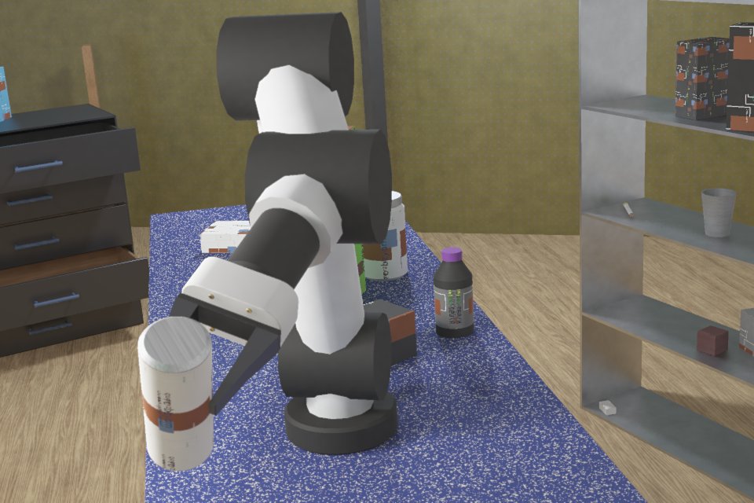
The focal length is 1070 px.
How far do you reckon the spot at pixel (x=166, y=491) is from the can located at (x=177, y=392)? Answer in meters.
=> 0.47
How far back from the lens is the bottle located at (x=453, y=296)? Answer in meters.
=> 1.57
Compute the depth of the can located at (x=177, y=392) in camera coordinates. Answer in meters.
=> 0.78
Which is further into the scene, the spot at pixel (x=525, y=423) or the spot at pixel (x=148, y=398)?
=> spot at pixel (x=525, y=423)
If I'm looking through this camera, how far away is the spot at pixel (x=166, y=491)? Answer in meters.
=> 1.21
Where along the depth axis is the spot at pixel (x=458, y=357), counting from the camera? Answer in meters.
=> 1.52
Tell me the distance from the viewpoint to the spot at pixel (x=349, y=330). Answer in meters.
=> 1.24
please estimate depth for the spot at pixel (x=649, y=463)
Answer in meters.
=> 2.44
